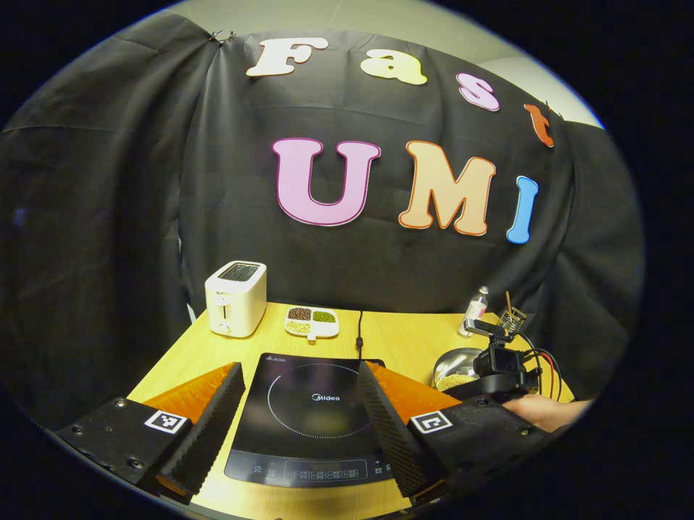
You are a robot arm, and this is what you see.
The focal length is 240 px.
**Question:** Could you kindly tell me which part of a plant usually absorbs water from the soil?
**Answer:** The roots.

**Question:** In terms of distance to the camera, which is greater: the table @ (x=410, y=339) or the point @ (x=453, y=368)?
**Answer:** the table

**Question:** What distance separates the spot at pixel (x=202, y=401) from the table @ (x=410, y=339), in mm?
**Answer:** 615 mm

**Question:** Given 300 mm, is the white toaster @ (x=235, y=298) nearer the camera than that? (Y/N)
**Answer:** N

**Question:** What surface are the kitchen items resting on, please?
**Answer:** A light wooden table.

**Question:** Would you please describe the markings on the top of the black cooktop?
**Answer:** It has a thin pale circle with the word "Midea" inside it.

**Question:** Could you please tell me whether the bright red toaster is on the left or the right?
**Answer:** On the left, but it's white, not red.

**Question:** What distance separates the white toaster @ (x=235, y=298) from the cooktop @ (x=309, y=426), in mm?
**Answer:** 352 mm

